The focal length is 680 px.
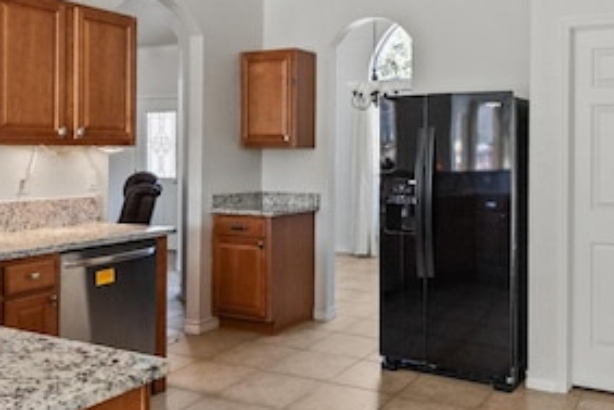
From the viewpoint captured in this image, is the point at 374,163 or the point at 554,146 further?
the point at 374,163

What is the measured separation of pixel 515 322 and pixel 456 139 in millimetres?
1067

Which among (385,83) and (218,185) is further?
(385,83)

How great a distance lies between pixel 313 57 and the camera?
5.24m

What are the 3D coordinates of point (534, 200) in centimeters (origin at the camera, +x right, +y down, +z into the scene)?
(127, -3, 368)

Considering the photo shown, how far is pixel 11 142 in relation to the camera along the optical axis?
3.42 meters

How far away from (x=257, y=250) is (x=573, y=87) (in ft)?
7.99

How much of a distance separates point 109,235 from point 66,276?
1.13 ft

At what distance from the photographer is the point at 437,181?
3922 millimetres

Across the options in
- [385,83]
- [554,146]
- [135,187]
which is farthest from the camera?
[385,83]

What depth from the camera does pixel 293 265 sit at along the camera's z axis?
5.14 metres

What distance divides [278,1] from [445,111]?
221 cm

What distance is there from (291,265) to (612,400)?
239 centimetres

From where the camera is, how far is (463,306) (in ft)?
12.8

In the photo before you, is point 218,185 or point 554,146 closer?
point 554,146

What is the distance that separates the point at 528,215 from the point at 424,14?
1815mm

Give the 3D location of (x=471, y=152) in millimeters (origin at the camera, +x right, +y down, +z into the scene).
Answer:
(945, -300, 3796)

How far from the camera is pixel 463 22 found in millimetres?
4606

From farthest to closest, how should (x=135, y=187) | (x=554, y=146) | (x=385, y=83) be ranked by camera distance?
(x=385, y=83)
(x=135, y=187)
(x=554, y=146)

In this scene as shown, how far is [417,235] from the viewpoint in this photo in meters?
4.02

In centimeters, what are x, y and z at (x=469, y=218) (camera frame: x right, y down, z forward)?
(94, 7, 385)

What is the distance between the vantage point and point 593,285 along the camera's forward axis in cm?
366

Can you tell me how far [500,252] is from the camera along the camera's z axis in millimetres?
3761
